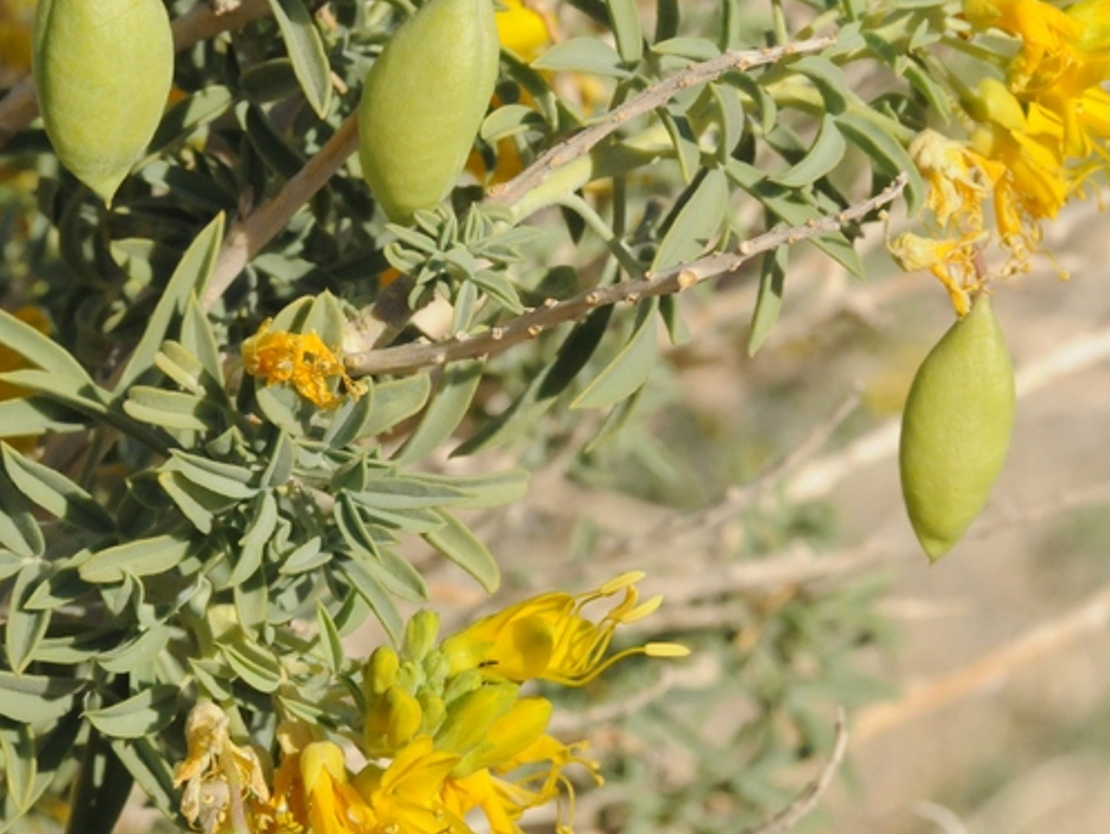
Estimate the true distance between the green seed pod at x=101, y=54 and the bare dry branch at x=614, y=293. Report lengths in mm. Number only.
68
Estimate the true distance between the surface at x=63, y=79 and the surface at x=134, y=603. Report lengths in mm. Number only.
67
Estimate the true distance between the surface at x=297, y=754 and the surface at x=148, y=233. Report lengths in mm. Number only.
79
Depth to the green seed pod at x=101, y=54, please. Report lengths in mm. Number only.
319
Is the bare dry branch at x=614, y=293 more than 250 millimeters from where the picture was taken?
yes
Of the two, the surface at x=63, y=79 and the surface at x=148, y=233, which is closest to the camera?
surface at x=63, y=79
What's the camera's distance to the surface at x=134, y=603, in mm? Number only.
345
Let me know the depth of the surface at x=297, y=754. Report lengths in mm. Number only.
347
